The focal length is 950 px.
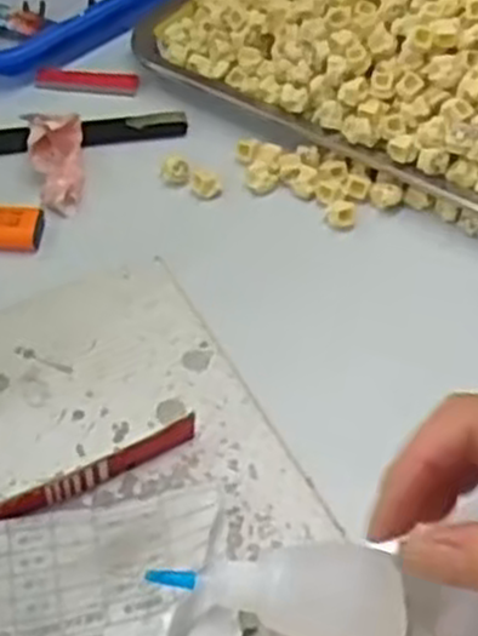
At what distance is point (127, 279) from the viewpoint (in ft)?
1.552

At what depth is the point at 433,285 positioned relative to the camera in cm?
48.2

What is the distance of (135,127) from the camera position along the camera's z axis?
0.539m

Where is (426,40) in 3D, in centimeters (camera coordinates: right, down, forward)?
(9.8, -14.5, 49.0)

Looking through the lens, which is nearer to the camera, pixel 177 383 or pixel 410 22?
pixel 177 383

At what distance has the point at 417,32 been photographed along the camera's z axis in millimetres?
492

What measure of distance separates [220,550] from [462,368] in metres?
0.168

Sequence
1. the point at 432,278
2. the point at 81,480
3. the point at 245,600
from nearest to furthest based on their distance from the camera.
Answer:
the point at 245,600 < the point at 81,480 < the point at 432,278

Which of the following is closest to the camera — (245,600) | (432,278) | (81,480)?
(245,600)

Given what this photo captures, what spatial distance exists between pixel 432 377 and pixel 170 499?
162mm

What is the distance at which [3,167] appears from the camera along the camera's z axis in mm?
518

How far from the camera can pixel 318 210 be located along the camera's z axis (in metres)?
0.500

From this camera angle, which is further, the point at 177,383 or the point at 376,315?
the point at 376,315

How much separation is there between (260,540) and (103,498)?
0.065 metres

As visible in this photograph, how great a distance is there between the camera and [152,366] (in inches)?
17.11

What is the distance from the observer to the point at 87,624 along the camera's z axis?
35.3 cm

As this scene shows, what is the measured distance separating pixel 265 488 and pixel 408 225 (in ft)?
0.560

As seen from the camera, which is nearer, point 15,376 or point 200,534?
point 200,534

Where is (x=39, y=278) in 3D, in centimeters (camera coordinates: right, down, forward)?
(-10.1, -2.0, 47.6)

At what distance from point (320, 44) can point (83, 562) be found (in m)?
0.301

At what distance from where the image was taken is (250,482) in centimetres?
39.8

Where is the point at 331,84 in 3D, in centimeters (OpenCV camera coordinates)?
(5.1, -12.8, 51.4)

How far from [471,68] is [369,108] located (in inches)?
2.22
